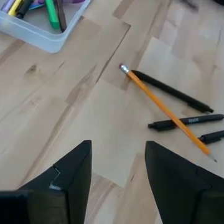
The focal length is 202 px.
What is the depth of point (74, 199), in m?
0.067
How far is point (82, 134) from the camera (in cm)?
24.4
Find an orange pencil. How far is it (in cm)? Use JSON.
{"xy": [167, 112], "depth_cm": 28.1}
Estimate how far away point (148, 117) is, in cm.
28.4
